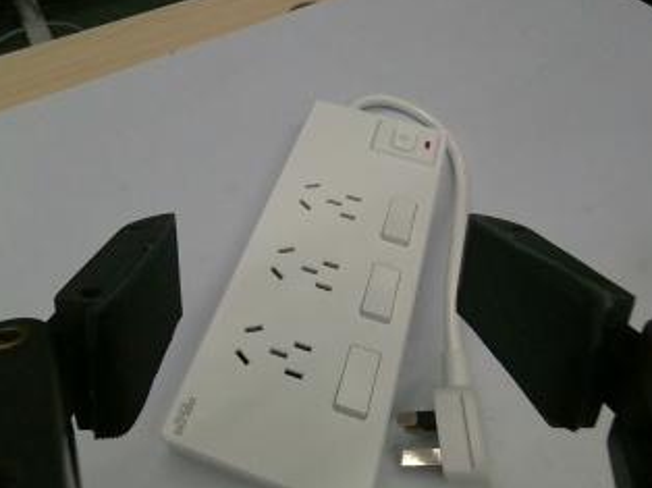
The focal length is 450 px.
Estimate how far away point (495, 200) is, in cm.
27.2
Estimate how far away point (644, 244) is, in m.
0.259
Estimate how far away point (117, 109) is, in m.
0.313
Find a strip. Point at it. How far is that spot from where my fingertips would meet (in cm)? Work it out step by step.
Where the fingertips would meet: at (329, 271), depth ≈ 11.4 cm
Strip: at (308, 293), depth ≈ 21.0 cm
Ahead = object depth - fingertip depth = 21.0 - 11.4 = 9.6 cm
Right of the fingertips ≈ -0.2 cm
Down from the fingertips ≈ 1.7 cm
Distance = √(ahead² + right² + down²) = √(9.6² + (-0.2)² + 1.7²) = 9.8 cm
